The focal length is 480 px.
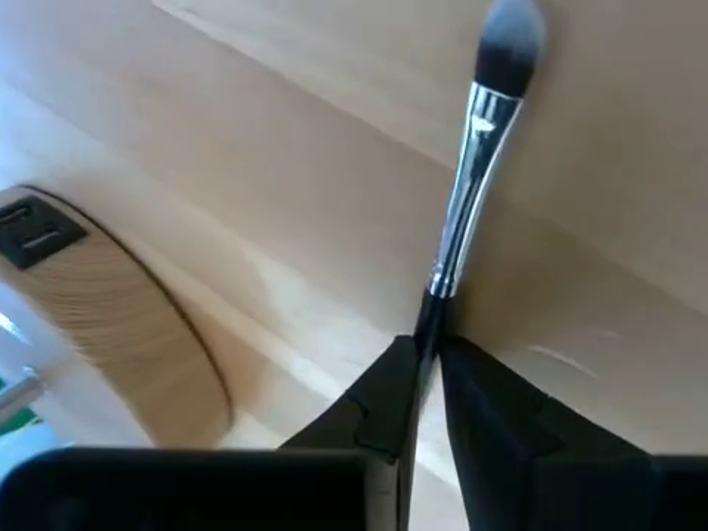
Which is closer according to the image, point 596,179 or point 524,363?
point 596,179

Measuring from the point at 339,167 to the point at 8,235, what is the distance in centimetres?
10.9

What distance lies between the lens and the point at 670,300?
0.06m

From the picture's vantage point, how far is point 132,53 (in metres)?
0.09

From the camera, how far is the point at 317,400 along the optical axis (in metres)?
0.12

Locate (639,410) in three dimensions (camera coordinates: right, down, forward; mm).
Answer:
(44, 23, 71)

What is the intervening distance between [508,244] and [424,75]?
1.02 inches

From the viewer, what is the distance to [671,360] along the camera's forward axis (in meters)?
0.06

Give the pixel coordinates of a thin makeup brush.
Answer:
(475, 134)

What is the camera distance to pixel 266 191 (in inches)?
3.53

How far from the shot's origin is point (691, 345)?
0.06m

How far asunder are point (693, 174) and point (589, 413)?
0.04 m

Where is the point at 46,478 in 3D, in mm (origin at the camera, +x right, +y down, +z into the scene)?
(-23, 16, 37)

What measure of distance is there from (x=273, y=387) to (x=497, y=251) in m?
0.08

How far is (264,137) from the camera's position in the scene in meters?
0.08

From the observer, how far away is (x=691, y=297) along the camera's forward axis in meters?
0.06
